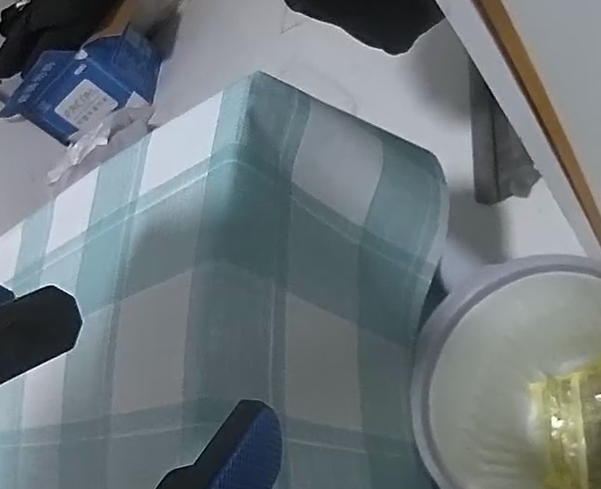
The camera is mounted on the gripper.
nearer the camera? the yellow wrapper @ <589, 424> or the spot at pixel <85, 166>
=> The yellow wrapper @ <589, 424>.
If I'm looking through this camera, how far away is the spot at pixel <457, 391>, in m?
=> About 0.443 m.
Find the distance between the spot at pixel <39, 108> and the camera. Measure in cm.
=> About 138.8 cm.
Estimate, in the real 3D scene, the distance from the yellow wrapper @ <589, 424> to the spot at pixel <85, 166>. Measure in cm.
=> About 115.1 cm.
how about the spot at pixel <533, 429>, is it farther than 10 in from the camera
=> Yes.
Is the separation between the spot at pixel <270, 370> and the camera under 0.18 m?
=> No.
